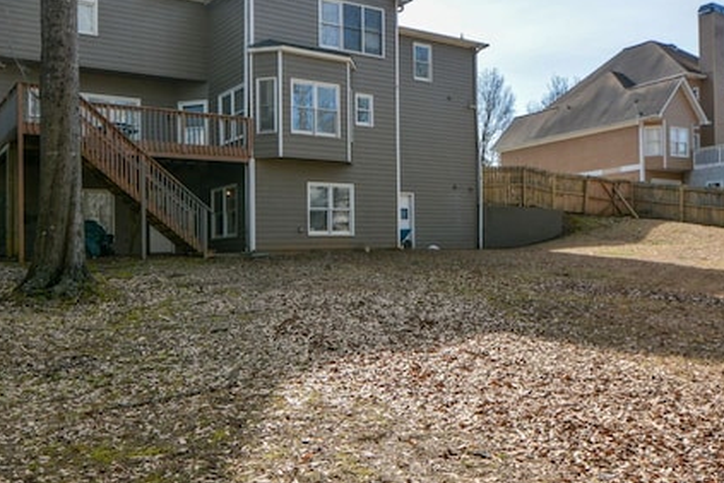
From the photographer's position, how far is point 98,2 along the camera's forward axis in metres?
15.9

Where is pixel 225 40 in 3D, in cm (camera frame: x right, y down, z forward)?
(-390, -573, 1727)

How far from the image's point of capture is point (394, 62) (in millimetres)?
19277

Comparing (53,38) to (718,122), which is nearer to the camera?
(53,38)

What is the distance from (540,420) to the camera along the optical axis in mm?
4991

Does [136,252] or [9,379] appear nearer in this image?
[9,379]

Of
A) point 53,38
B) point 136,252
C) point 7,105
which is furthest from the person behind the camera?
point 136,252

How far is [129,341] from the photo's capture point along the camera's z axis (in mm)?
7064

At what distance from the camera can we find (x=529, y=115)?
1541 inches

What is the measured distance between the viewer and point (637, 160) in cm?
3227

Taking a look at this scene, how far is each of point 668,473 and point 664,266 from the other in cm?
1273

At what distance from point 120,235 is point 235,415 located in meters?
14.2

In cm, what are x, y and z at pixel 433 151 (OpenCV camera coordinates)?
(232, -299, 2094)

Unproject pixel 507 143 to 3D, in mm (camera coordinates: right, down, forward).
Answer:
(8746, -6056, 39135)

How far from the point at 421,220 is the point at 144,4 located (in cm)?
1077

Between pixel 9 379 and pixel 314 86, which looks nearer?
pixel 9 379

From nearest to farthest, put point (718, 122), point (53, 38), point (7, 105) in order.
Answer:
1. point (53, 38)
2. point (7, 105)
3. point (718, 122)

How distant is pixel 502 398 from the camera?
5491mm

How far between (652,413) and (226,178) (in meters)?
14.3

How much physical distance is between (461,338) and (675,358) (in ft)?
7.09

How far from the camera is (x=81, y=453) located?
420 centimetres

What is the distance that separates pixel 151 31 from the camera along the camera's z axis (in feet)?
55.5

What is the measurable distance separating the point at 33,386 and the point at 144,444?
1.92 meters
